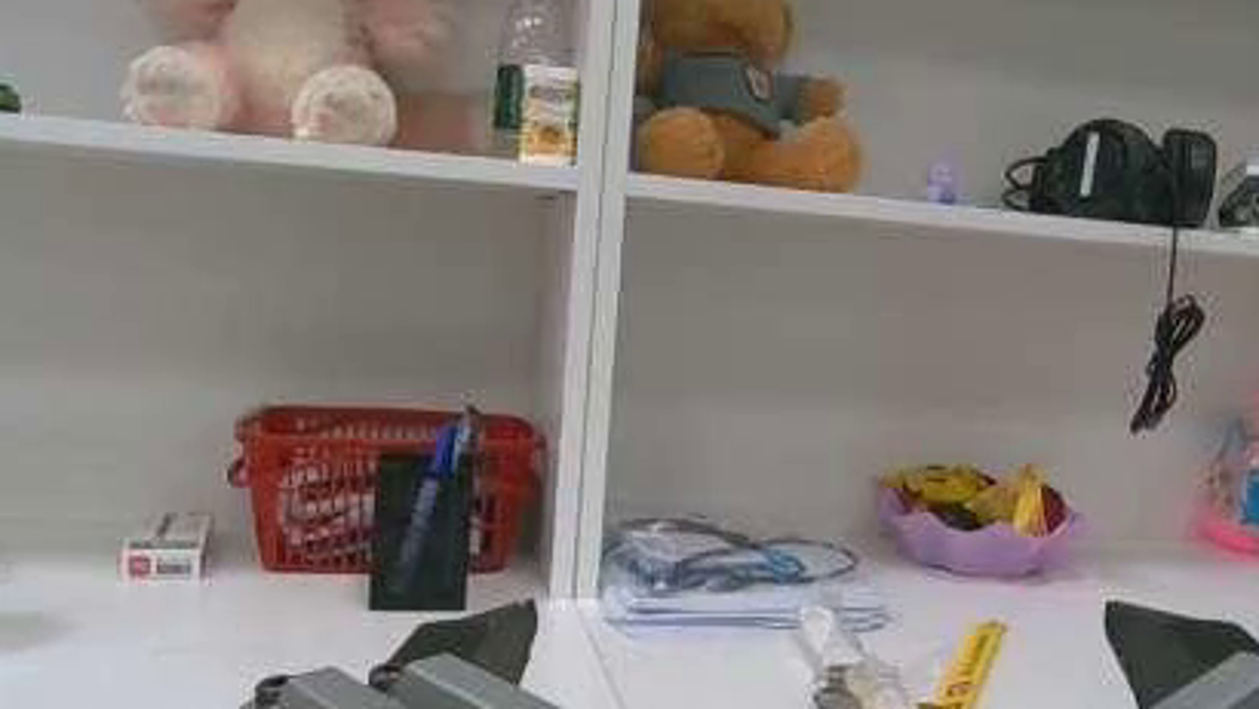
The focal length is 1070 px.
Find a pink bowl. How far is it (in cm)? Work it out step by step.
Location: (968, 554)
Opposite edges: (884, 527), (1070, 549)
Size in pixels = sqrt((1070 - 884)^2 + (549 - 527)^2) = 187 px
Actual size: about 17.7 cm
Depth = focal length * actual size / size in pixels = 1070 * 17.7 / 187 = 101.3 cm
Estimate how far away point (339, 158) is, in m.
0.76
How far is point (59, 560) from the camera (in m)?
0.80
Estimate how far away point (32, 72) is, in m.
0.86
